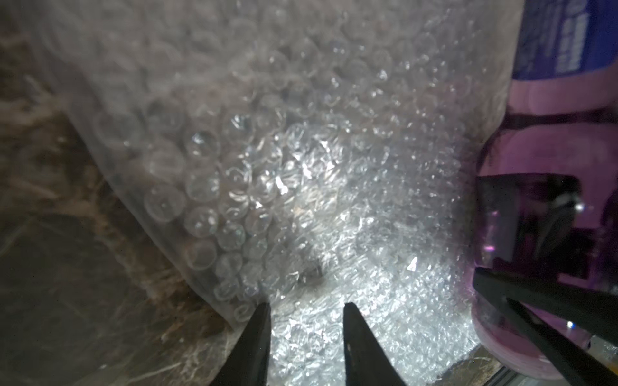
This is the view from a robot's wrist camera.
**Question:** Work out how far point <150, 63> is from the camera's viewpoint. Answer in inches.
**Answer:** It's about 2.3 in away.

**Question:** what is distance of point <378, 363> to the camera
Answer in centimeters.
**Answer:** Approximately 6.3 cm.

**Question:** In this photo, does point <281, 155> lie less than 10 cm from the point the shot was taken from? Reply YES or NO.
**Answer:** YES

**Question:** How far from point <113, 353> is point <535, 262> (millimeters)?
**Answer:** ~187 mm

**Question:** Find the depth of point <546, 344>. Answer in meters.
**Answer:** It's about 0.099 m away.

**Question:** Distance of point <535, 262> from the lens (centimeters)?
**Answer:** I'd estimate 10.7 cm.

